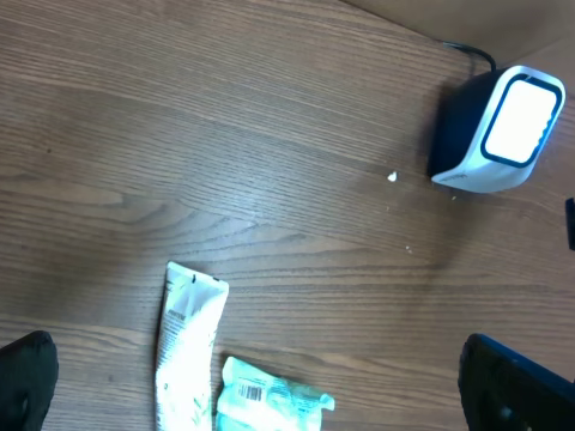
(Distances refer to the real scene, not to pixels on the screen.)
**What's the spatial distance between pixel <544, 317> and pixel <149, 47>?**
583 mm

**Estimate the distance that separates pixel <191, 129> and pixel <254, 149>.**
66 mm

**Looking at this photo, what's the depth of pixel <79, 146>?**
333 mm

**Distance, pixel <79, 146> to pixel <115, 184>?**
46 mm

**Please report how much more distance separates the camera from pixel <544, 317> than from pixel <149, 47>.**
188 mm

